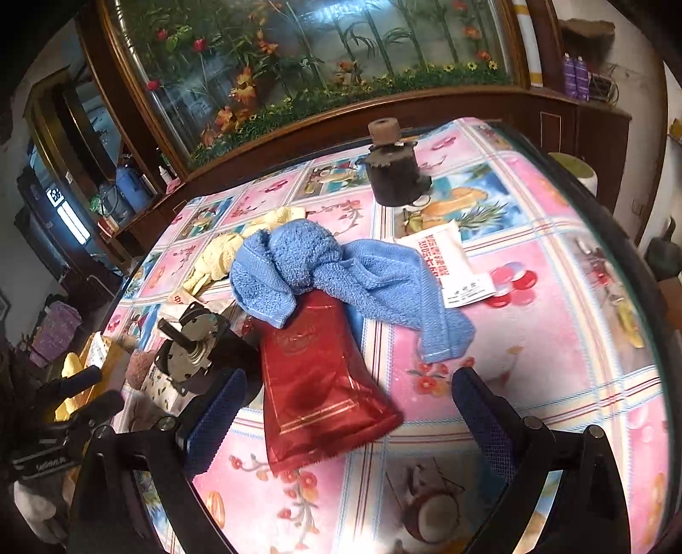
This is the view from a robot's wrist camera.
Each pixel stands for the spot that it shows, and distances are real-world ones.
1. distance from the point at <515, 240> to the point at <215, 134>? Reply in plain English.
A straight line from the point at <515, 240> to the point at <215, 134> would be 138 centimeters long.
2. distance from the point at <283, 501> to the point at <289, 215>? Reply in plain English.
A straight line from the point at <283, 501> to the point at <289, 215> would be 29 centimeters long.
3. distance from the point at <278, 256> to the point at <434, 143>? Reply in plain English.
A straight line from the point at <278, 256> to the point at <434, 143> would be 33 centimeters long.
4. Tell me the distance from the viewpoint to the point at <283, 501>. Reply in plain English.
Looking through the camera, the point at <283, 501> is about 12 centimeters away.
5. Distance of the point at <434, 143> from the lens? Reply in plain English.
Seen from the camera, the point at <434, 143> lies at a depth of 35 centimeters.
6. Checking: how far is the point at <215, 134> from my camera right now? Reply in plain English.
Seen from the camera, the point at <215, 134> lies at a depth of 102 centimeters.
